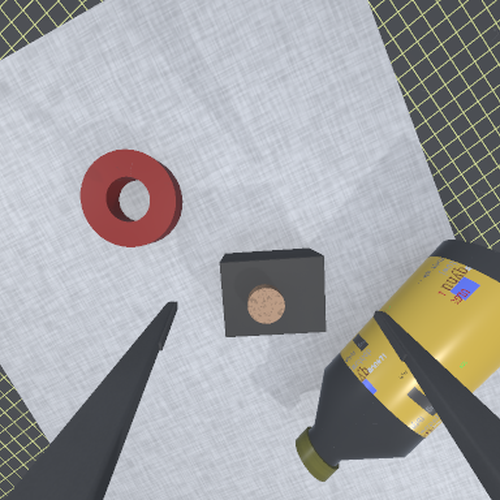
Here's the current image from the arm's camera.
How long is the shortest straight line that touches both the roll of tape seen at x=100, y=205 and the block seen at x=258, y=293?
about 0.045 metres
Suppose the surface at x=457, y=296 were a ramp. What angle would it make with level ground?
about 49 deg
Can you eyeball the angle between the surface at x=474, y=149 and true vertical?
about 90 deg
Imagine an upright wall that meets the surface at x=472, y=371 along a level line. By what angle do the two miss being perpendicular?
about 6 deg
